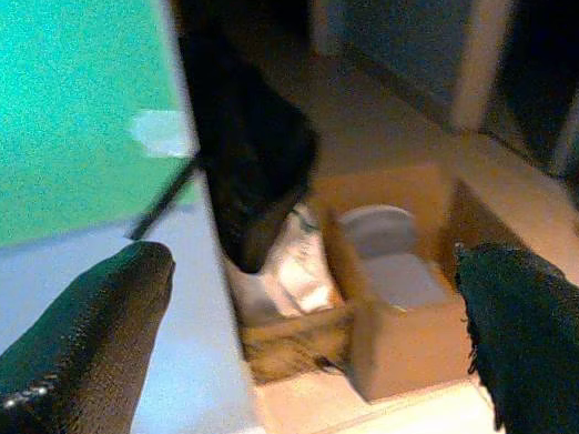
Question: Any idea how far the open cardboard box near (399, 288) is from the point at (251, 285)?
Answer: 30.5 cm

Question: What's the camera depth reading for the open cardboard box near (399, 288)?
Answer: 85.4 cm

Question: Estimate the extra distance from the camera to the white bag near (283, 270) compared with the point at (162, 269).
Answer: 65.9 cm

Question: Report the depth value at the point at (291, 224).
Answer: 77.8 cm

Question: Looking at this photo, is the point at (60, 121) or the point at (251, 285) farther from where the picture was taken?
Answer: the point at (251, 285)

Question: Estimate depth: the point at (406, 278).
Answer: 87.0 cm

